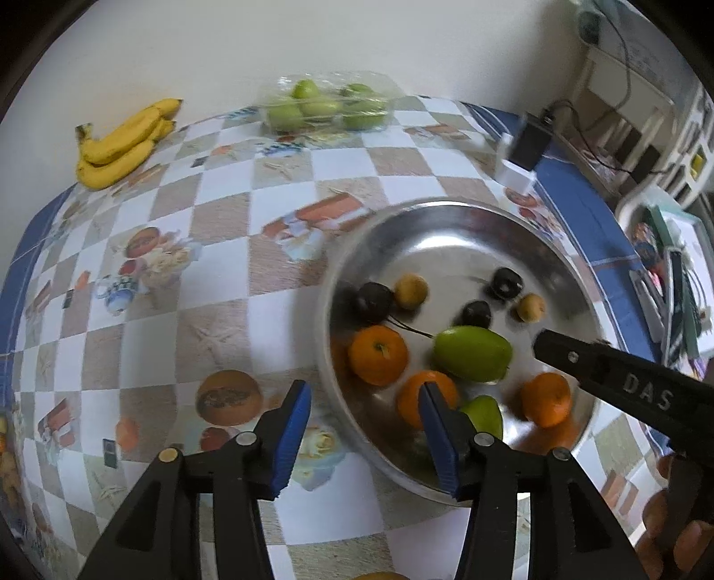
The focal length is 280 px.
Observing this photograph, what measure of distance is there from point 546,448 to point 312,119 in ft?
1.37

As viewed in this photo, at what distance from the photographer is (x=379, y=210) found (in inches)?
9.54

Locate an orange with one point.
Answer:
[413,391]

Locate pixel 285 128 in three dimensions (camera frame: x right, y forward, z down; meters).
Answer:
(-0.098, 0.285, -0.240)

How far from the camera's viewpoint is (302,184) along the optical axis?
9.89 inches

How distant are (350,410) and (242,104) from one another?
496 mm

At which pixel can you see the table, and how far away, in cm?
(214, 268), 20.8 cm

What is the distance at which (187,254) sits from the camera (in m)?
0.21

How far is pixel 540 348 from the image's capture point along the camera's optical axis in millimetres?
136

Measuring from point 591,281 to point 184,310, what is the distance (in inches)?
16.30

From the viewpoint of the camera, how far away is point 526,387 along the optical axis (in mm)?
169

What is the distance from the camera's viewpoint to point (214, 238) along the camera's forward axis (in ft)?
0.72

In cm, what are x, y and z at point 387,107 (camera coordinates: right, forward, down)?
(3.2, 27.4, -26.2)

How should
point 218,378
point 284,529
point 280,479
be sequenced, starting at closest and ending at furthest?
point 280,479 < point 284,529 < point 218,378

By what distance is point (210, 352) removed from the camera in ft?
0.59

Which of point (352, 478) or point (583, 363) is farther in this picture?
point (352, 478)

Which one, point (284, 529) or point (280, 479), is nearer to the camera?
point (280, 479)

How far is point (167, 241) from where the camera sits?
8.60 inches

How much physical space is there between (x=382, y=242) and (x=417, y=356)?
0.292ft
